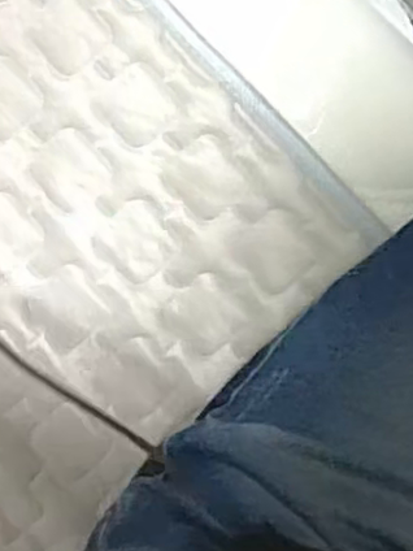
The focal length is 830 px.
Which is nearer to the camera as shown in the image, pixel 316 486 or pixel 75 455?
pixel 316 486

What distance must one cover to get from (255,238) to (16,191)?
164mm

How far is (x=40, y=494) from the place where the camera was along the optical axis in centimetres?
58.4

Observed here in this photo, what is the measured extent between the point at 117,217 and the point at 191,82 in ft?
0.338

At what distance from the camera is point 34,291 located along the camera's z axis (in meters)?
0.564

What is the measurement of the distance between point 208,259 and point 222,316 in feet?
0.134

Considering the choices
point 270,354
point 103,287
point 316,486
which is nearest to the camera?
point 316,486

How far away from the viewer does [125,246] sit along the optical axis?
0.558 m

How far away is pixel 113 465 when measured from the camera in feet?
1.898

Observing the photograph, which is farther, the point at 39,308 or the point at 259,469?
the point at 39,308

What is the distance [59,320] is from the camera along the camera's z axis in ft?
1.863

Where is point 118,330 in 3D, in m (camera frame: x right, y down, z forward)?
(-0.060, 0.036, 0.571)

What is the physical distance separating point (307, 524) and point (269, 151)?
0.756ft

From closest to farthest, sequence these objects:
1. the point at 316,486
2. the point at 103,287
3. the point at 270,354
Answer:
the point at 316,486
the point at 270,354
the point at 103,287

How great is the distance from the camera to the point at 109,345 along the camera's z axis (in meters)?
0.574

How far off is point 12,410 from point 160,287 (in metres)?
0.130

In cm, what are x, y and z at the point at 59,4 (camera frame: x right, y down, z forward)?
(-9.8, -17.9, 52.8)

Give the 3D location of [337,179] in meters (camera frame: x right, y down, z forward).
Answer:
(0.085, -0.063, 0.541)

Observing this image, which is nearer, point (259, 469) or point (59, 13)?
point (259, 469)

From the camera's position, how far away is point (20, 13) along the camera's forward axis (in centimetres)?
53.1

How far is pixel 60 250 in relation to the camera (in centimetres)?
55.9

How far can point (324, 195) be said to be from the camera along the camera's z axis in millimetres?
543

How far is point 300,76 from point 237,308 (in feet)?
0.530
